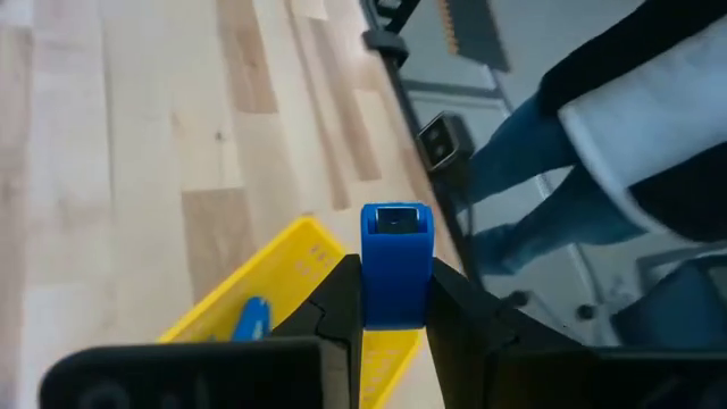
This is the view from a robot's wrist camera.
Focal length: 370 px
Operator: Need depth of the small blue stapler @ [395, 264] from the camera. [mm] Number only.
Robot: 90
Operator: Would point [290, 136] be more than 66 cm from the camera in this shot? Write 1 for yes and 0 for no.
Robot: 0
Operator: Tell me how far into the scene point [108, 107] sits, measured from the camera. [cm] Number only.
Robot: 27.5
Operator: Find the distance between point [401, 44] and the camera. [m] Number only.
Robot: 0.457
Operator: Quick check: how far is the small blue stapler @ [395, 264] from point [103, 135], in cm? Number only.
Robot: 27.2
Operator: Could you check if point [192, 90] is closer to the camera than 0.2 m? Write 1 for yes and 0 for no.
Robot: 0
